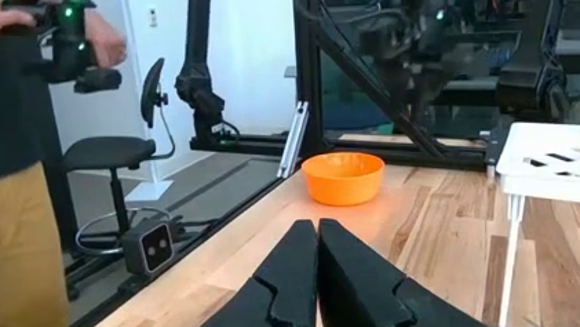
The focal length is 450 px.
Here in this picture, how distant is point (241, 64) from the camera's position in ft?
10.60

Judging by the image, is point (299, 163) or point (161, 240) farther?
point (299, 163)

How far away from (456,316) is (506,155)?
0.952 feet

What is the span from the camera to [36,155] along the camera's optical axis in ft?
2.18

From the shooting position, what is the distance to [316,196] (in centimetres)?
64.3

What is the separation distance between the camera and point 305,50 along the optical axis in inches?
31.21

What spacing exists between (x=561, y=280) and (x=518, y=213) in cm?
18.7

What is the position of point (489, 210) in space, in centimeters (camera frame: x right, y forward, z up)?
(25.6, 58.0, -6.0)

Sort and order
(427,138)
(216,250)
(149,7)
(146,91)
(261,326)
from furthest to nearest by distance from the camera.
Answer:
(149,7)
(146,91)
(427,138)
(216,250)
(261,326)

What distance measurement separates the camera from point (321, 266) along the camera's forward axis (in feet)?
0.28

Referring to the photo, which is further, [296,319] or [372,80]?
[372,80]

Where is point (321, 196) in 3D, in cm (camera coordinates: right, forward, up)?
(4.4, 63.5, -4.7)

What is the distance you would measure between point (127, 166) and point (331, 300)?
194.8cm

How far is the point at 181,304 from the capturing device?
1.410 ft

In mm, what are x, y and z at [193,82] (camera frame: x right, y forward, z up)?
(-197, 907, 166)

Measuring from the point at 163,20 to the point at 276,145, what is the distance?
2213 mm

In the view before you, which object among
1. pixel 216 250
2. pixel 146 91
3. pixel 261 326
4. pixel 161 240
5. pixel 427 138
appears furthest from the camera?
pixel 146 91

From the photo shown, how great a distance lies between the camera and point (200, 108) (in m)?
0.93

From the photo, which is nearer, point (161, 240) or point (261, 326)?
point (261, 326)

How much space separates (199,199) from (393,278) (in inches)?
111.77

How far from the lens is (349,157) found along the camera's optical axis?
699mm

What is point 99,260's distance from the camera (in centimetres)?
208.5

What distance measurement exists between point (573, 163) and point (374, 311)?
30.2 centimetres
